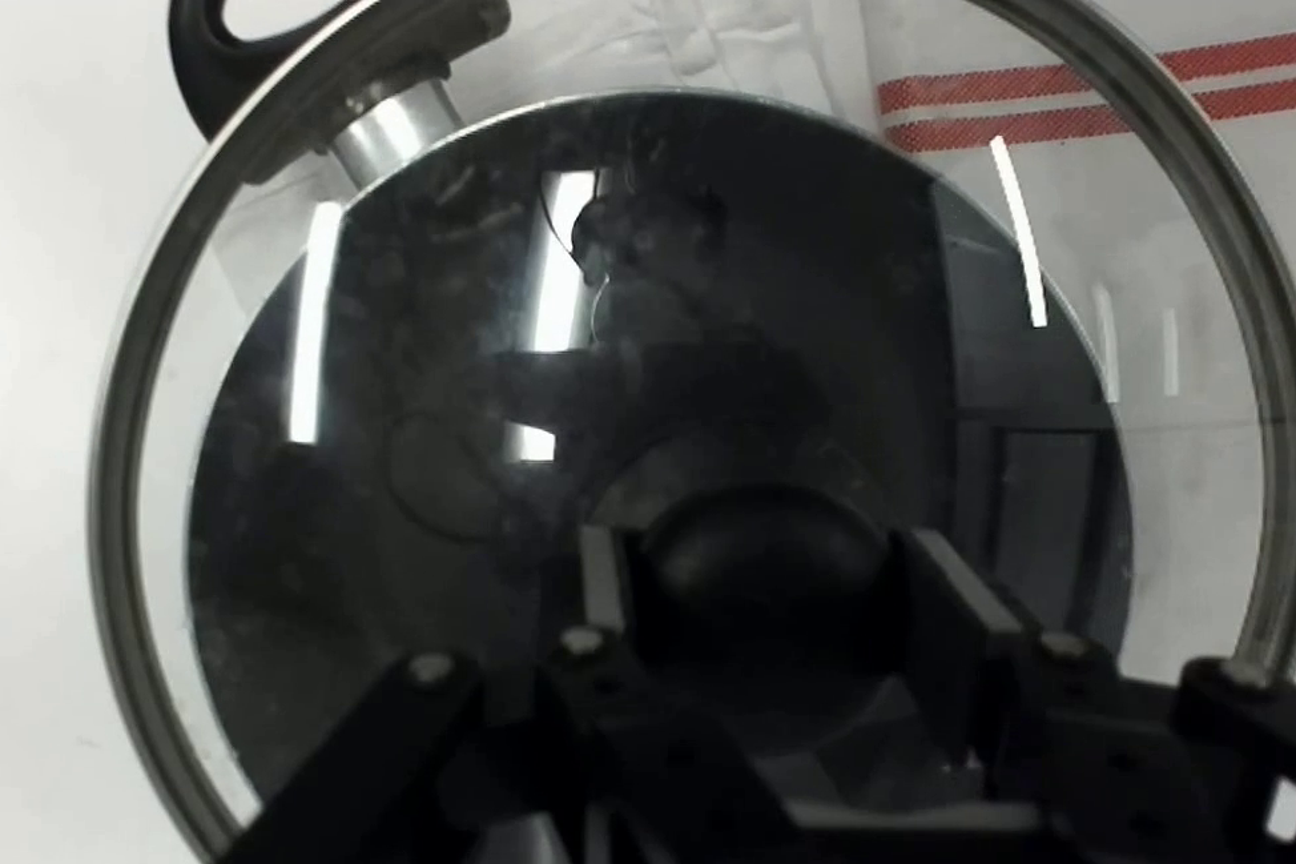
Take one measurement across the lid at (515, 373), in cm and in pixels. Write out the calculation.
Physical span ≈ 24.2 cm
Opposite edges: (98, 445), (1275, 243)
Apparent span = √((1275 − 98)² + (445 − 243)²) = 1194 px
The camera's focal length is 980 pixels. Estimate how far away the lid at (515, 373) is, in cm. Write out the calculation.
Distance from the camera = focal length × physical span / apparent span = 980 × 24.2 / 1194 = 19.9 cm
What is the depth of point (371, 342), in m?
0.205
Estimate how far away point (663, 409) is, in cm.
20.3
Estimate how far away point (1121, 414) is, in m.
0.351
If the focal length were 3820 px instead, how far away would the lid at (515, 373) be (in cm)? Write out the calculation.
Distance from the camera = focal length × physical span / apparent span = 3820 × 24.2 / 1194 = 77.4 cm
